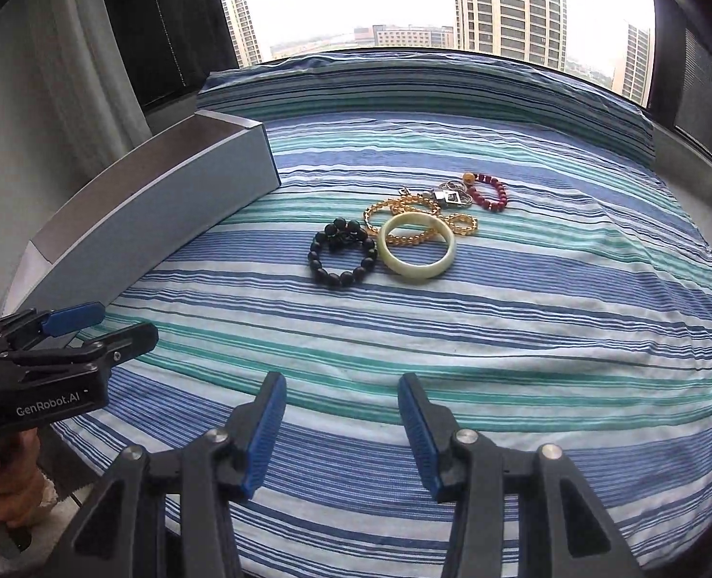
> How far back from the lens is the silver clasp @ (449, 198), in mm?
364 millimetres
> Measure how much further back the white box @ (152, 222) is relative to point (302, 349). I need it in mm.
57 millimetres
> Need depth of point (94, 285) from the camera. I need it in mm.
288 millimetres
> Let me know the depth of point (143, 103). I need it in mm.
799 millimetres
> Which one is deeper in the image, point (524, 341) or point (187, 248)?
point (187, 248)
> Compare point (144, 281) with point (475, 407): which one is closer to the camera?
point (475, 407)
